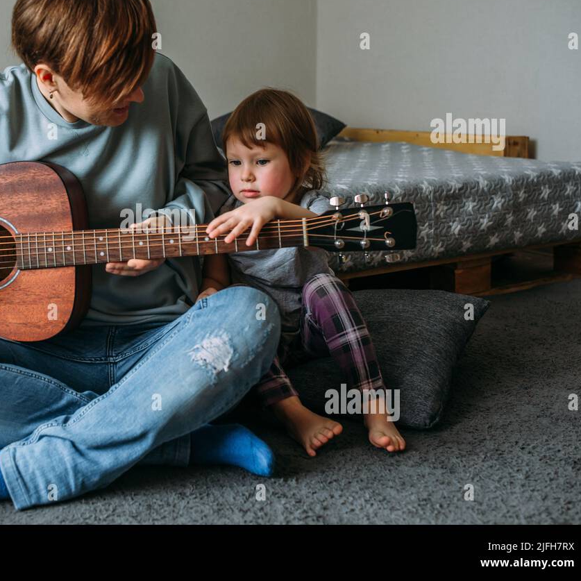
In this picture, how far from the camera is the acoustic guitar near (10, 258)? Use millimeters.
~1824 millimeters
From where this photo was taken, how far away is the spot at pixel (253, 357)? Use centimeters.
~168.7 centimeters
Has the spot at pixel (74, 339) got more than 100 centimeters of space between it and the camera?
yes
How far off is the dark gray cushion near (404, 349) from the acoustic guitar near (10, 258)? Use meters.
~0.738 meters
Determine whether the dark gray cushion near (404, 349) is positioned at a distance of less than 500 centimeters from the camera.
yes
